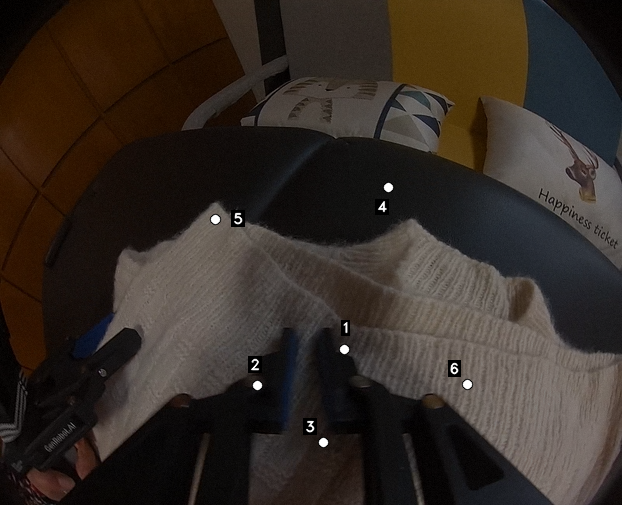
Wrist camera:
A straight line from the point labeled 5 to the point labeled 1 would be 0.132 m long.
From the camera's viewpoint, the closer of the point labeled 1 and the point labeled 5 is the point labeled 1.
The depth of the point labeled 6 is 0.086 m.
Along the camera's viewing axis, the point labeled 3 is 0.089 m out.
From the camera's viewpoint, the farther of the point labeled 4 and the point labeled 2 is the point labeled 4.
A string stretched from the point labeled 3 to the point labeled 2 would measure 0.049 m.
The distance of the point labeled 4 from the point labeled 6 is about 0.166 m.
